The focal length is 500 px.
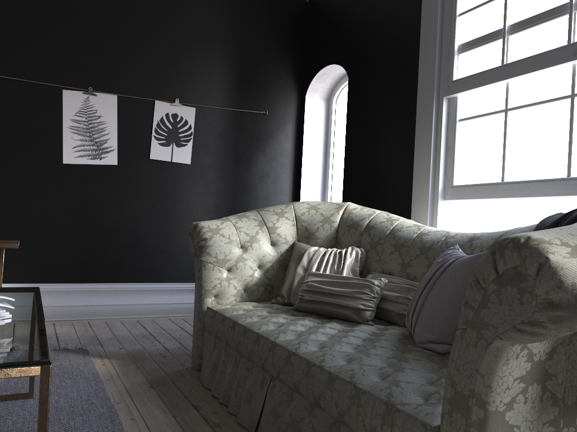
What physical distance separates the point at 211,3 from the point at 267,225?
9.49 feet

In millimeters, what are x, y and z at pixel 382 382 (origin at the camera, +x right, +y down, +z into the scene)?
(307, 513, 1637)

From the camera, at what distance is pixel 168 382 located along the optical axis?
113 inches

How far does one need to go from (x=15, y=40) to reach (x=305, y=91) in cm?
281

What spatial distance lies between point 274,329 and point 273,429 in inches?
18.3

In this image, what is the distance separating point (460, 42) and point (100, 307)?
3731 mm

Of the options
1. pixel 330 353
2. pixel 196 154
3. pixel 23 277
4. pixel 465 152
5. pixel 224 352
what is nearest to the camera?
pixel 330 353

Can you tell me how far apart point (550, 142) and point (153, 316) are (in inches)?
145

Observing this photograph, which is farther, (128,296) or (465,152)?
(128,296)

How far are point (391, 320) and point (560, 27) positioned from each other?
6.15 feet

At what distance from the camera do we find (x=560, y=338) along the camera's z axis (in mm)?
1230

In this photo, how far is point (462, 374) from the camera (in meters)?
1.23

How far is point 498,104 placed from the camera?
3.17 metres

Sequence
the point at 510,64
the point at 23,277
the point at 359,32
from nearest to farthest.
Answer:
the point at 510,64 < the point at 23,277 < the point at 359,32

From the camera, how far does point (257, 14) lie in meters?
5.31

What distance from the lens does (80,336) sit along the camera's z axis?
12.7 feet

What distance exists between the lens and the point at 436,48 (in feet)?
11.6

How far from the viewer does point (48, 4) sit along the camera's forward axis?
173 inches

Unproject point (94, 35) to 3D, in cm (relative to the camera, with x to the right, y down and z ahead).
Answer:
(-177, -174, 457)

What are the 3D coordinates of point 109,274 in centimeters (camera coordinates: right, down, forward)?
(-167, 46, 467)

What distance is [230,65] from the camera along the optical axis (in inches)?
204

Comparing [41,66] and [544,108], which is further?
[41,66]
